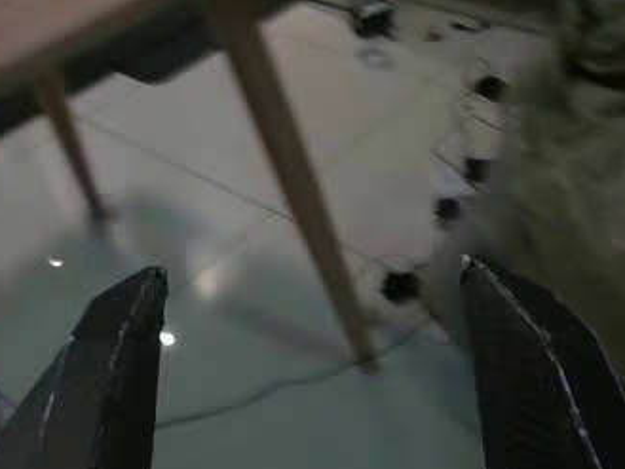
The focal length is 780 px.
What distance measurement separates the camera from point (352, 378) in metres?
1.122

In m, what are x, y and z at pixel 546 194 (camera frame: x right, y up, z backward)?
(0.244, 0.042, -0.832)

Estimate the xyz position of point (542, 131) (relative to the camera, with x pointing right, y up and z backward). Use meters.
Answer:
(0.252, 0.113, -0.871)

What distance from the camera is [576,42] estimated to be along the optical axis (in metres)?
0.909

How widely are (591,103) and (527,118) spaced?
6.8 cm

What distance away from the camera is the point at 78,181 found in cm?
134.7

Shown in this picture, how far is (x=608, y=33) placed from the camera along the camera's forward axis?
888mm

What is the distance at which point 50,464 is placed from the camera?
0.242 feet

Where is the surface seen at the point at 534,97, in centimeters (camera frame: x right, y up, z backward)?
(25.2, 15.6, -89.6)

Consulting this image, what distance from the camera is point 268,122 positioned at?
0.811m

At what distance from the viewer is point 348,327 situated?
106.0 centimetres

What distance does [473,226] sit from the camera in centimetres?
96.6

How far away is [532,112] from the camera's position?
2.910 feet
